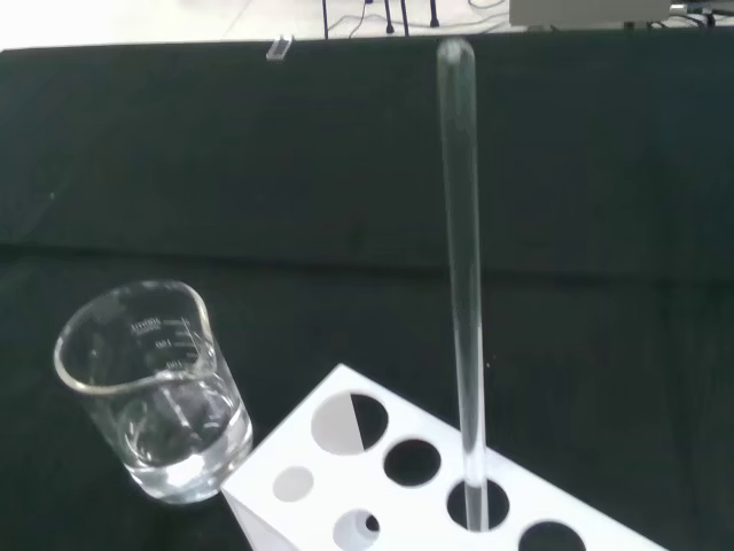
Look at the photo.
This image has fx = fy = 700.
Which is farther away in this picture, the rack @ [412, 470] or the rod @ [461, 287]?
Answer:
The rack is more distant.
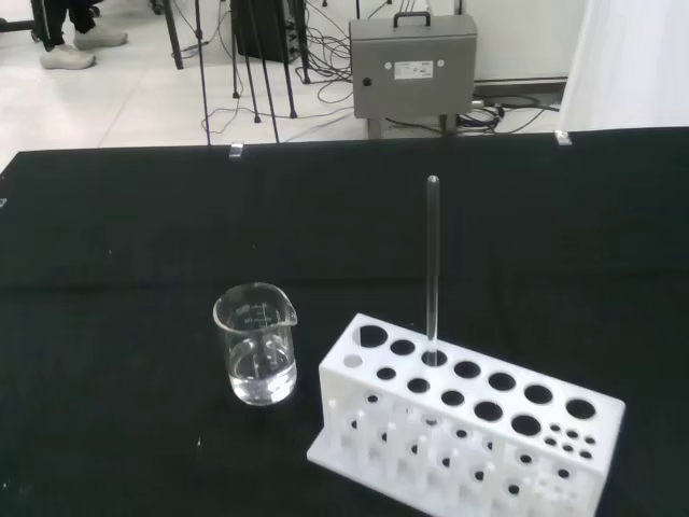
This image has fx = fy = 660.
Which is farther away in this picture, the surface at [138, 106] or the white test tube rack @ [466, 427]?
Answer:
The surface at [138, 106] is more distant.
